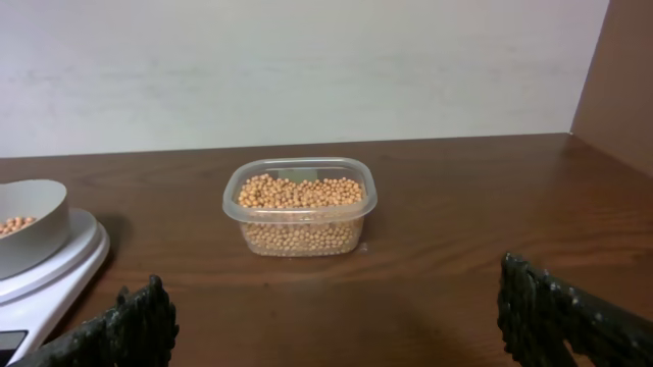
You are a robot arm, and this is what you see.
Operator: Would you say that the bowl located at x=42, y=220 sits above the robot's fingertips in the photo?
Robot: yes
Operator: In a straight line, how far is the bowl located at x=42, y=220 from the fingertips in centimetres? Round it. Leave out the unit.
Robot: 33
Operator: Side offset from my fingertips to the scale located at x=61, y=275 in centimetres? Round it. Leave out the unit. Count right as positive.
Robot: -26
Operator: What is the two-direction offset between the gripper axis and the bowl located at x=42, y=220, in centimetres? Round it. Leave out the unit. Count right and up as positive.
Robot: -26, -8
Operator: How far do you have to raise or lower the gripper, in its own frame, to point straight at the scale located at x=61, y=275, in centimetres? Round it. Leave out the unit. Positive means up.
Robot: -14
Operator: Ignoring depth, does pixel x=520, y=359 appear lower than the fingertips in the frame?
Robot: yes
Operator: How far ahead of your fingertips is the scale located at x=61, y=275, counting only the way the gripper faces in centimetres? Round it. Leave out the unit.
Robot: 18
